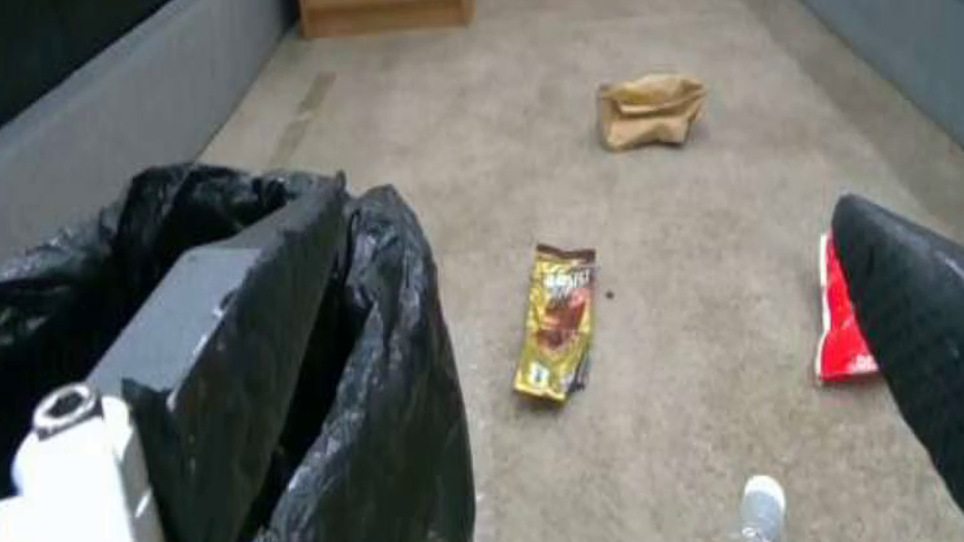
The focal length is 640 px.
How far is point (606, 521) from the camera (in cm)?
55.1
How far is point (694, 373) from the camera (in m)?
0.673
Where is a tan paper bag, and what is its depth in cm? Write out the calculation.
Pixel: (654, 108)
Edge pixels: (600, 115), (702, 105)
Size in the image = √((702 - 600)² + (115 - 105)²) = 102 px
Actual size ≈ 17.0 cm
Depth = focal length × actual size / size in the image = 640 × 17.0 / 102 = 106.7 cm
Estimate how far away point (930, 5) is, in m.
0.995
